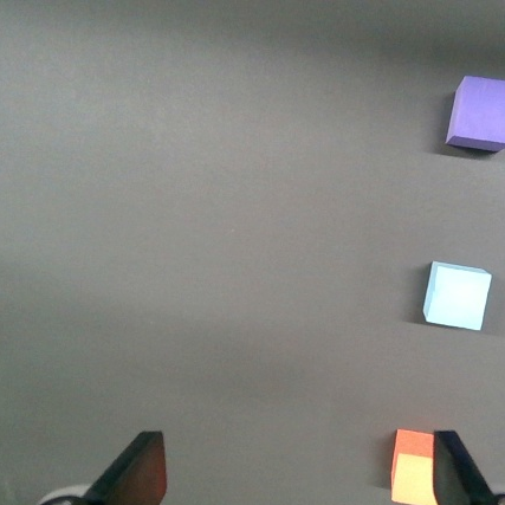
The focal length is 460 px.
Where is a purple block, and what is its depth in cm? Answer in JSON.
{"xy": [486, 103], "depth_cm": 46.2}
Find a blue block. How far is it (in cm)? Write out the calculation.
Location: (457, 289)
Edges: (451, 325), (462, 266)
Size in pixels = sqrt((462 - 451)^2 + (325 - 266)^2) = 60 px
True size: about 6.5 cm
Depth = focal length * true size / size in pixels = 460 * 6.5 / 60 = 49.8 cm
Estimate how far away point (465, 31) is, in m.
0.506
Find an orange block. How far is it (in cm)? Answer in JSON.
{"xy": [413, 452], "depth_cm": 53.7}
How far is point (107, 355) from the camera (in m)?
0.630
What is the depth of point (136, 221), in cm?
59.5
